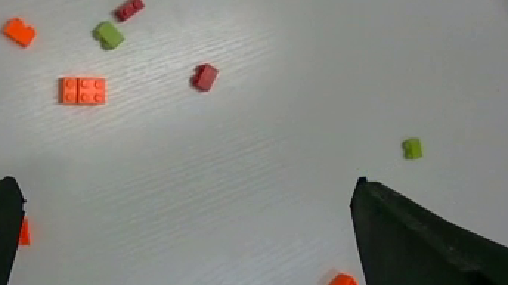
Query: Which way should the camera turn, right or left, for the green brick at (108, 36) to leave the frame before whatever is at the centre of the current view does?
Result: right
Query: Which way should the gripper move sideways to back away from the orange lego at (79, 90), right or left, from the camera's view?
Result: right
Query: If a pan meant to centre the green brick at (108, 36) went the wrong way, which edge of the view would the green brick at (108, 36) drift toward, left or right?
Result: left
Query: After a pan to centre the orange lego at (79, 90) that goes twice as far as needed, on which side of centre does the orange lego at (79, 90) end up, right or left?
Result: right
